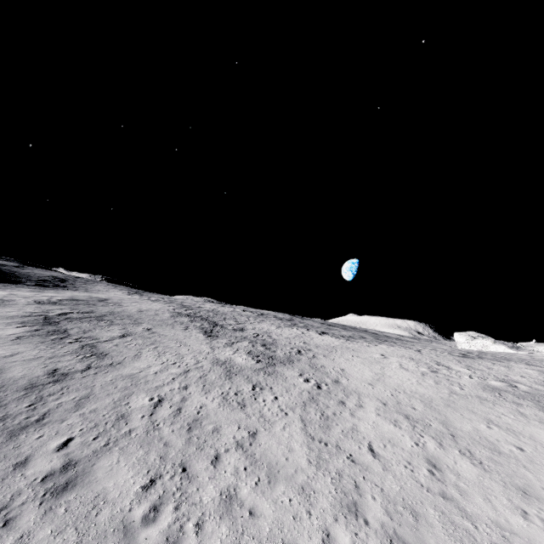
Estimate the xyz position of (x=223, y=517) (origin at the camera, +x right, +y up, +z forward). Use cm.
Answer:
(-127, -648, 719)

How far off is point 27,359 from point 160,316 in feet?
67.5

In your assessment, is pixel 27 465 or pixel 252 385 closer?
pixel 27 465

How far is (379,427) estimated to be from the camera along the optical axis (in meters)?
12.1

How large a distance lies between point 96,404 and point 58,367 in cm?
532

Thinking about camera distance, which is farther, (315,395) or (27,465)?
(315,395)

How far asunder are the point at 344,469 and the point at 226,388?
7720 mm

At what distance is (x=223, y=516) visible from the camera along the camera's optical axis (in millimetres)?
7211

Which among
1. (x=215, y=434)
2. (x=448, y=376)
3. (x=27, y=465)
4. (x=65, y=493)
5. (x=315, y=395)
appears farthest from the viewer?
(x=448, y=376)

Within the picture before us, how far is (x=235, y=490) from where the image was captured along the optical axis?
8.05 metres

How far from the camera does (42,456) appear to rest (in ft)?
28.4

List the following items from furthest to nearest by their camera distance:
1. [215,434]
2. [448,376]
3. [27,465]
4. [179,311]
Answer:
[179,311] → [448,376] → [215,434] → [27,465]

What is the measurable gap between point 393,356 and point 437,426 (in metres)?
14.7

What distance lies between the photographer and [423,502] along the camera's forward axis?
8062 mm

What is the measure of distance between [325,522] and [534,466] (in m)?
8.42

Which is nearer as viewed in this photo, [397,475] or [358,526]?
[358,526]

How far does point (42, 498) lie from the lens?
7.24 metres

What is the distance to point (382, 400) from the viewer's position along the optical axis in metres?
14.9

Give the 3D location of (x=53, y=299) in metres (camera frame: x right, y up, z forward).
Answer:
(-29.91, -3.79, 37.31)

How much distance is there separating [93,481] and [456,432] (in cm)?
1397

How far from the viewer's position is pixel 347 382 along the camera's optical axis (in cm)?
1758

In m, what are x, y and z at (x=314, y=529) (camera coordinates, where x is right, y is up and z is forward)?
(1.11, -6.64, 7.00)

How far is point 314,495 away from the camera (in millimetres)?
8070
